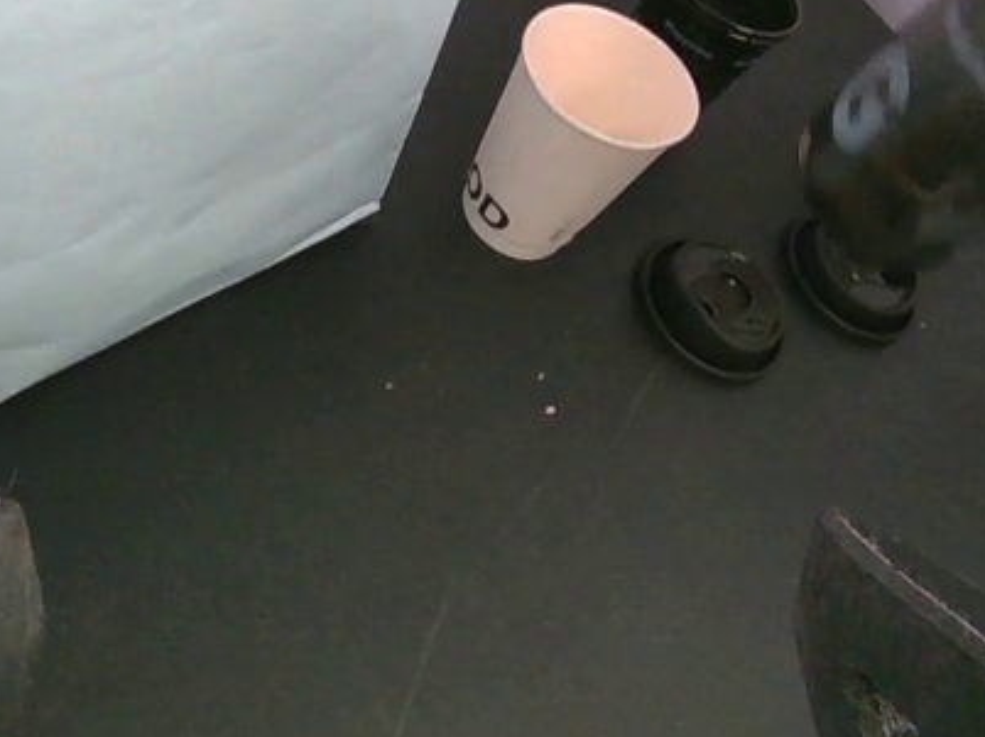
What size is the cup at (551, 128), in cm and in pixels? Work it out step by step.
Physical span: about 12.7 cm
Endpoints: (463, 208), (655, 37)
Apparent span = sqrt((655 - 463)^2 + (208 - 37)^2) = 257 px
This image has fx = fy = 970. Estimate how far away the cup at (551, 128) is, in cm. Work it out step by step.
Distance from the camera = focal length * physical span / apparent span = 970 * 12.7 / 257 = 47.9 cm
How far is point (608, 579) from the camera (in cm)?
41.6
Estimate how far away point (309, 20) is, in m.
0.299
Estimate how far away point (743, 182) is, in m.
0.603
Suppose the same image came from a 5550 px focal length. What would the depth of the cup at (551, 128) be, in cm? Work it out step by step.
Distance from the camera = focal length * physical span / apparent span = 5550 * 12.7 / 257 = 274.3 cm
